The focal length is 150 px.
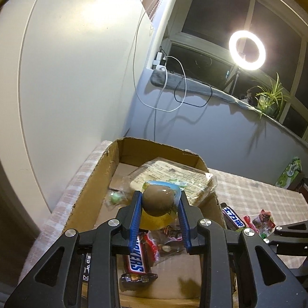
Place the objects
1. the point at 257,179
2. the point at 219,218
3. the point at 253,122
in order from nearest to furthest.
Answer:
the point at 219,218
the point at 253,122
the point at 257,179

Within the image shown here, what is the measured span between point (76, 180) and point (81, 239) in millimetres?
198

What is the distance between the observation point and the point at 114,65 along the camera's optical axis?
0.933 feet

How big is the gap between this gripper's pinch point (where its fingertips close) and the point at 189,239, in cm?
6.5

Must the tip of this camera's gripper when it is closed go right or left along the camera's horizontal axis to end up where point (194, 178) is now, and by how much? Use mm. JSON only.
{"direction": "right", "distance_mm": 50}

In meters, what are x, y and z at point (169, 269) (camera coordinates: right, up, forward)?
(0.017, -0.143, 0.138)

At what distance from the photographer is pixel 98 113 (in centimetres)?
30.0

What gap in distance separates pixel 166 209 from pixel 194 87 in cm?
64.2

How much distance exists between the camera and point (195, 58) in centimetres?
113.3

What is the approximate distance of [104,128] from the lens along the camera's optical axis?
37.0 cm

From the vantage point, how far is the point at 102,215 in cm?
18.8

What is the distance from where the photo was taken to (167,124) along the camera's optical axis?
0.73 m

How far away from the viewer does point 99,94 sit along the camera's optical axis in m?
0.27

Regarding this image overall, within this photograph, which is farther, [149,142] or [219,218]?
[149,142]

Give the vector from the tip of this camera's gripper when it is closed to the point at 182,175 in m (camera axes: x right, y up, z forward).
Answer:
(0.037, 0.008, 0.077)

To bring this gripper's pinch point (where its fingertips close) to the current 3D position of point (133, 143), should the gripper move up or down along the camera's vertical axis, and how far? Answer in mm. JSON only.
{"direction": "up", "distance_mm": 57}

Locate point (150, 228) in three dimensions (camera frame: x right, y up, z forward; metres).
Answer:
(-0.003, -0.064, 0.114)

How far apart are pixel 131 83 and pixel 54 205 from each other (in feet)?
1.50

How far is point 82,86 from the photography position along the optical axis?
0.20 meters

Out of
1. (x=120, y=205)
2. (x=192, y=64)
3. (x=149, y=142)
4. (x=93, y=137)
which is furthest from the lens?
(x=192, y=64)

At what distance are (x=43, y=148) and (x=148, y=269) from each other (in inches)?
7.45

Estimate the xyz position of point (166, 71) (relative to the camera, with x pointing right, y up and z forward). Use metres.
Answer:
(0.055, 0.378, 0.592)

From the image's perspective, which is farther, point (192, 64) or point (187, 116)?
point (192, 64)

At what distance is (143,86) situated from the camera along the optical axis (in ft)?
2.09

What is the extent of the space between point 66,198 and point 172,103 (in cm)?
60.8

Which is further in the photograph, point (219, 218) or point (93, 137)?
point (93, 137)

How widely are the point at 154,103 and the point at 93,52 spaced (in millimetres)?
513
